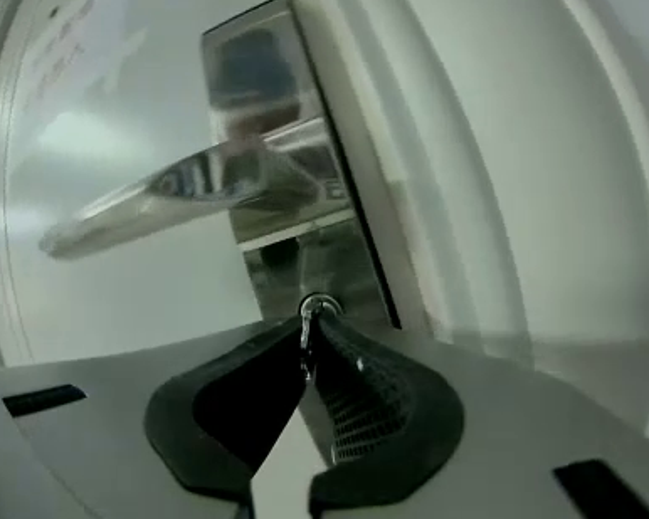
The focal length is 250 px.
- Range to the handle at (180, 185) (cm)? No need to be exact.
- Approximately 7 cm
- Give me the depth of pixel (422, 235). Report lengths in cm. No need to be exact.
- Approximately 10 cm
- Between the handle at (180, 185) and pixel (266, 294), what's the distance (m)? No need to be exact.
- Approximately 0.08 m
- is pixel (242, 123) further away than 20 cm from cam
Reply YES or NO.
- NO
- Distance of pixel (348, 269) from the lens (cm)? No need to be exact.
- Approximately 12 cm
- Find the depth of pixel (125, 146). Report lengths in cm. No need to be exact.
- Approximately 15 cm
